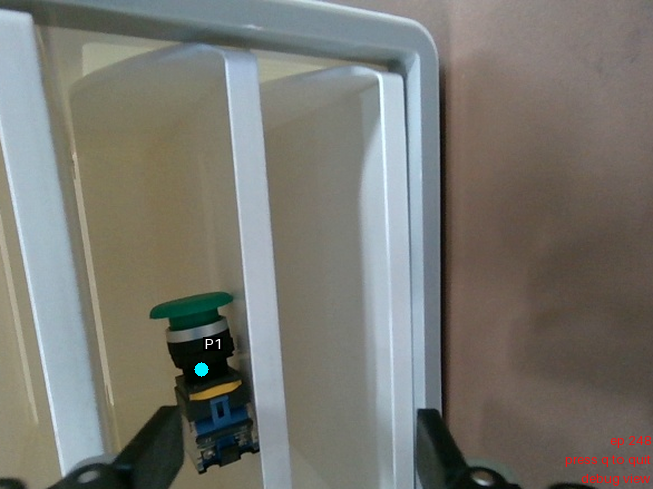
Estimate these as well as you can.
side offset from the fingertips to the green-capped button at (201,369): left by 5 cm
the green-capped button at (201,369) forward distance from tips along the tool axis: 4 cm
